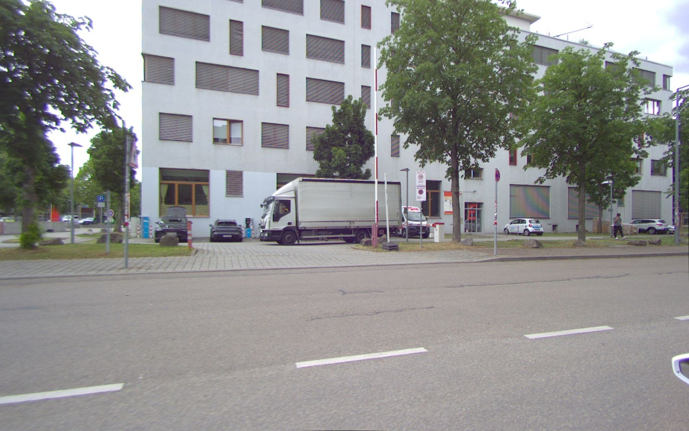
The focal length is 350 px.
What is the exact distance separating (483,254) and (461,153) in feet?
23.6

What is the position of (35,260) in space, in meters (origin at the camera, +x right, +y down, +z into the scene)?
(-7.84, 1.03, 8.88)

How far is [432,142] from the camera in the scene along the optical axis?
17.6 metres

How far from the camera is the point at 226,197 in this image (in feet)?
88.6

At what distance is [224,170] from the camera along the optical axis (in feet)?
88.7

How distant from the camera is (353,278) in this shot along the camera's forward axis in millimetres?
7730

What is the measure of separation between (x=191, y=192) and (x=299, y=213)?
12.1 m

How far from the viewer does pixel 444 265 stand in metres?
9.90

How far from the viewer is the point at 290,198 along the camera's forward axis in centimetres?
1871

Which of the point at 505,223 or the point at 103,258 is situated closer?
the point at 103,258

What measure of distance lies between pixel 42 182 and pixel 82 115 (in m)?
10.4

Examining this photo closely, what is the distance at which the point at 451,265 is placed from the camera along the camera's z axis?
997 cm

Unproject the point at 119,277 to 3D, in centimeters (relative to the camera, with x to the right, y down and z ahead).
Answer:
(-473, 119, 736)

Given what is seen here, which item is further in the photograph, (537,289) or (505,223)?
(505,223)

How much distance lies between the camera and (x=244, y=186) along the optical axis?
90.1 feet

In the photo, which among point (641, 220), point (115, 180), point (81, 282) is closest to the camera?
point (81, 282)

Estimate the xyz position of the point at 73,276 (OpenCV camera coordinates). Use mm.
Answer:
(-5778, 1189, 7467)

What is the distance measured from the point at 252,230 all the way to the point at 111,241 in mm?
14453

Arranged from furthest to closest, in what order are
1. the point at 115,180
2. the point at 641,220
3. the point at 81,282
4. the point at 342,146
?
the point at 641,220
the point at 115,180
the point at 342,146
the point at 81,282

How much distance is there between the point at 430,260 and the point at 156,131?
2300cm

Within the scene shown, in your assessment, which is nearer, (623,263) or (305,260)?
(305,260)

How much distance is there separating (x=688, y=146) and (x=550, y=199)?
44.9 ft

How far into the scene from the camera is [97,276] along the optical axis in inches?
296
